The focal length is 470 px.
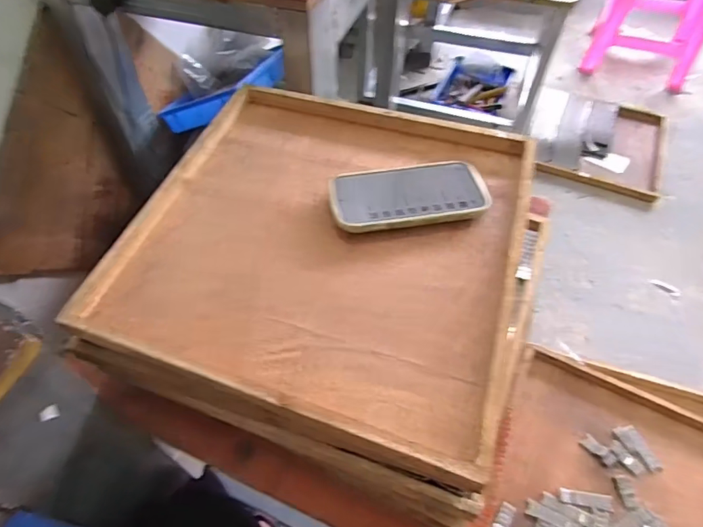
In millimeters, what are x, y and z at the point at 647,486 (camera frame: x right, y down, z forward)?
(476, 358, 818)

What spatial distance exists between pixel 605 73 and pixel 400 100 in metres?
0.938

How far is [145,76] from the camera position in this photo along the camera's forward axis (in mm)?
1025

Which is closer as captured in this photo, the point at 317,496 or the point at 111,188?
the point at 317,496

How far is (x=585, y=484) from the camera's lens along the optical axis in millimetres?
803

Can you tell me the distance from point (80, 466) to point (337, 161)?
16.34 inches

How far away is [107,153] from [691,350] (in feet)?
4.544

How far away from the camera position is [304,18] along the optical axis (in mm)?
613

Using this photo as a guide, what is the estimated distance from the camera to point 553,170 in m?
1.438

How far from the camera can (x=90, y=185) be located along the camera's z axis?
3.117 ft

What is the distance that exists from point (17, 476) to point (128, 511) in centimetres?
22.9

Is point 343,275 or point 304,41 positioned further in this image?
point 304,41

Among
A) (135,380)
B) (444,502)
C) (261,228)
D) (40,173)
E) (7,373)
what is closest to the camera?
(7,373)

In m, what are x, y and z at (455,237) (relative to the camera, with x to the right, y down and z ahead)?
(0.109, -0.029, 0.507)

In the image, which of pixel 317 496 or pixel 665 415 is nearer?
pixel 317 496

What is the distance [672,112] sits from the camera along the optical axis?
5.643ft

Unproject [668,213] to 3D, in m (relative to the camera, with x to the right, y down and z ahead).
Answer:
(0.890, -0.146, 1.383)

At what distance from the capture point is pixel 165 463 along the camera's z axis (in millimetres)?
581

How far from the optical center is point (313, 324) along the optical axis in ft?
1.485

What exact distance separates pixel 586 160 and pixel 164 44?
4.209ft

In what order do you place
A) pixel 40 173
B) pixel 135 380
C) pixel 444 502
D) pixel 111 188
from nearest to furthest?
1. pixel 444 502
2. pixel 135 380
3. pixel 40 173
4. pixel 111 188

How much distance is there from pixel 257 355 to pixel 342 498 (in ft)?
0.556

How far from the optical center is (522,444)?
2.703 feet
